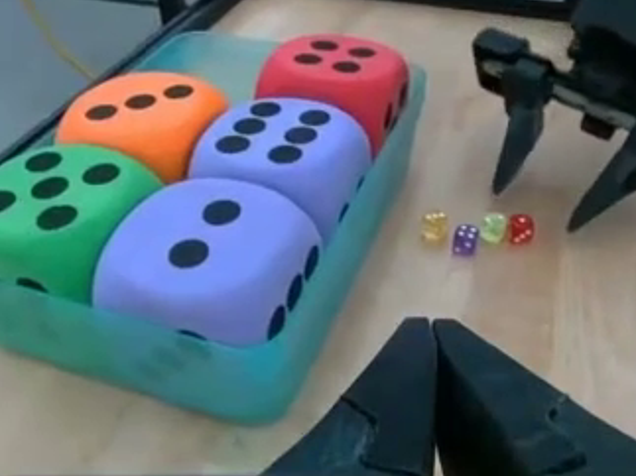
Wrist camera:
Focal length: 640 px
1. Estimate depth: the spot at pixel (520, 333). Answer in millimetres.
330 mm
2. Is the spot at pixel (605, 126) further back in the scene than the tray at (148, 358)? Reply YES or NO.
YES
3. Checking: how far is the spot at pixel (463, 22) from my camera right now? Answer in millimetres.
620 mm
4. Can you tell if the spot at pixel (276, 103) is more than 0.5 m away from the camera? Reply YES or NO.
NO
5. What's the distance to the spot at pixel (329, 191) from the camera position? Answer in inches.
13 in
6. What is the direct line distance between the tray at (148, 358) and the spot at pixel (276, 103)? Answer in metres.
0.16 m
